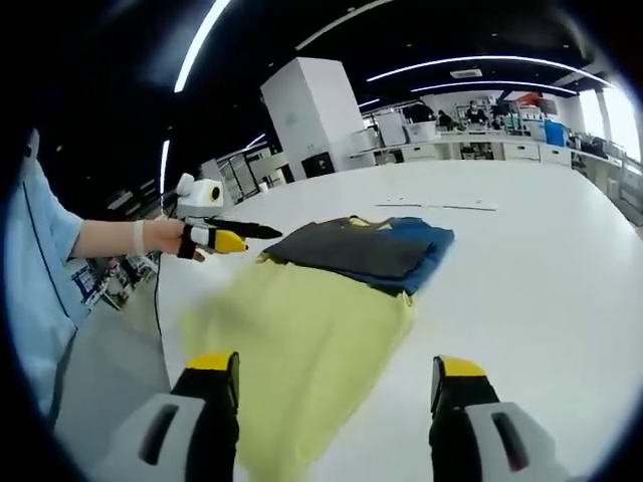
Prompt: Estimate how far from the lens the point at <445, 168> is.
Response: 686 mm

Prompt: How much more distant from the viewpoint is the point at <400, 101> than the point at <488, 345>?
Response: 4652 mm

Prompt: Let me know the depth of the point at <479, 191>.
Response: 412 mm

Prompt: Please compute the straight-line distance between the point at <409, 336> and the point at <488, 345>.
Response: 78 mm

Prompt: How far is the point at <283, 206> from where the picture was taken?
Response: 864 mm

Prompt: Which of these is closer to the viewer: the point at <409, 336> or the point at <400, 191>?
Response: The point at <409, 336>

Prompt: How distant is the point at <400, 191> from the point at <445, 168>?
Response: 312 mm

